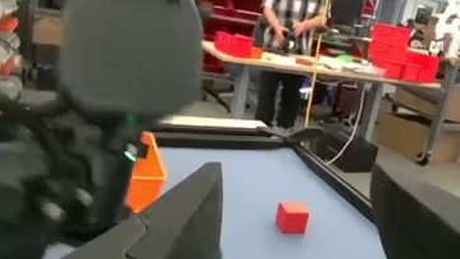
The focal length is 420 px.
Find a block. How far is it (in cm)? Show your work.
Position in the image: (294, 213)
Opposite edges: (276, 217), (308, 217)
Size in pixels = 308 - 276 = 32 px
Physical size ≈ 3.9 cm
Distance = focal length × physical size / size in pixels = 420 × 3.9 / 32 = 51.2 cm
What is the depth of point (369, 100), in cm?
314.0
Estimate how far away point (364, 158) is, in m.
2.91
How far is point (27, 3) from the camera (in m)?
3.20
